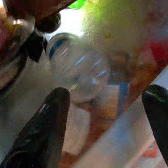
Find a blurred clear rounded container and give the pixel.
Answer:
(77, 67)

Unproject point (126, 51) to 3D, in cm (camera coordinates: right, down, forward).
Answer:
(7.2, -5.6, 24.0)

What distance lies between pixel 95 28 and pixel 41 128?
0.25m

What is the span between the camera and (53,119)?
68 millimetres

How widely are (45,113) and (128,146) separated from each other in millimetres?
75

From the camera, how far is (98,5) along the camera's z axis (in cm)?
29.1

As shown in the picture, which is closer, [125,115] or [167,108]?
[167,108]

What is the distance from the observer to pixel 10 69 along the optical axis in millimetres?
256

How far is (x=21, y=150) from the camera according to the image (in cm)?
5.7

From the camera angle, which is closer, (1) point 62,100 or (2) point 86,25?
(1) point 62,100

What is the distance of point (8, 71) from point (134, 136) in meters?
0.23

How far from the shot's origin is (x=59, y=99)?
0.268ft

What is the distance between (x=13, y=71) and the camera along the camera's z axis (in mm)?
260

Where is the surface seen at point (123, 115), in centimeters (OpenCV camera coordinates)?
(3.4, 2.7, 12.2)

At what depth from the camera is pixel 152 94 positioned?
8.8 cm

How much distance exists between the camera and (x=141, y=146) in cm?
10.7

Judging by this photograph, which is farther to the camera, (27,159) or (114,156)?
(114,156)
